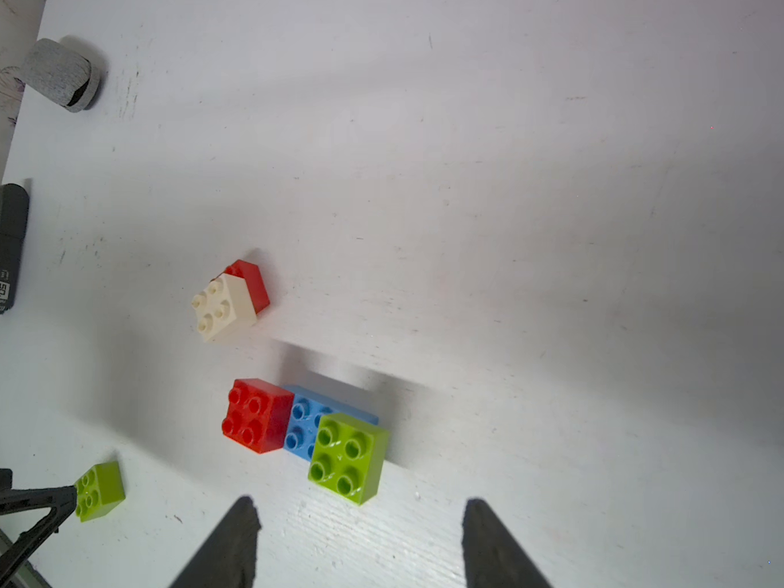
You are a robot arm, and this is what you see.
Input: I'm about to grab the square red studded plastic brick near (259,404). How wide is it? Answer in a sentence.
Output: To fit around the square red studded plastic brick near (259,404), the fingers should spread 3.6 cm.
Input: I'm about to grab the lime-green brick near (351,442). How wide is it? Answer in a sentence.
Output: To fit around the lime-green brick near (351,442), the fingers should spread 3.5 cm.
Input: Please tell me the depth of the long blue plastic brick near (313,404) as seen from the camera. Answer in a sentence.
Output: The long blue plastic brick near (313,404) has a depth from the camera of 21.8 cm.
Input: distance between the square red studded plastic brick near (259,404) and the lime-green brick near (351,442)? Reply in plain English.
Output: Straight-line distance, the square red studded plastic brick near (259,404) to the lime-green brick near (351,442): 5.7 cm.
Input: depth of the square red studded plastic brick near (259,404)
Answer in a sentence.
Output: From the lens, the square red studded plastic brick near (259,404) is about 21.2 cm away.
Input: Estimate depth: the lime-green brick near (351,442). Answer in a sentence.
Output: From the viewpoint of this photo, the lime-green brick near (351,442) is 18.8 cm away.
